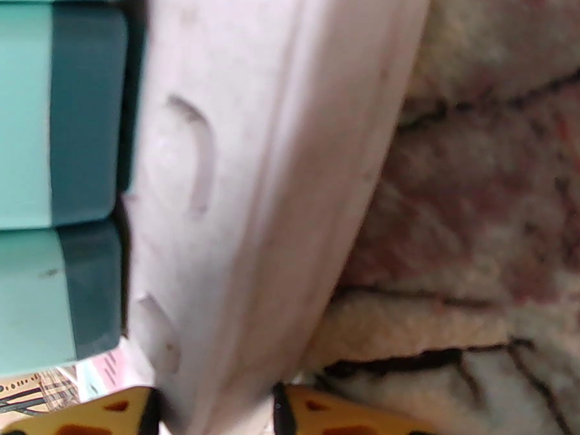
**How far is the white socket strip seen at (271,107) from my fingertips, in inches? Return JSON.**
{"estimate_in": 2.6}

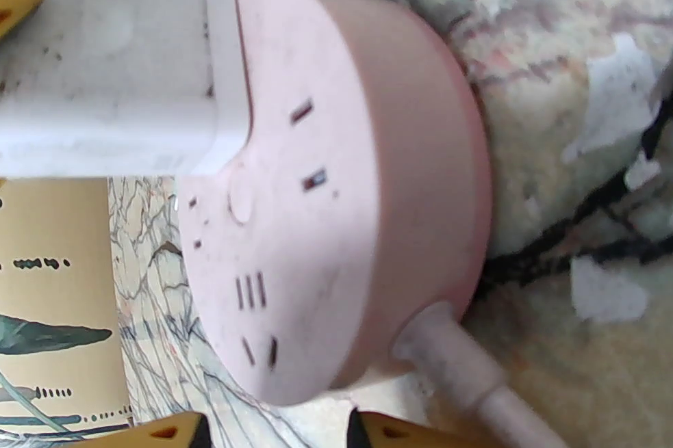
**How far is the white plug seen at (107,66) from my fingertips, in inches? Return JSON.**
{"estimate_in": 3.1}

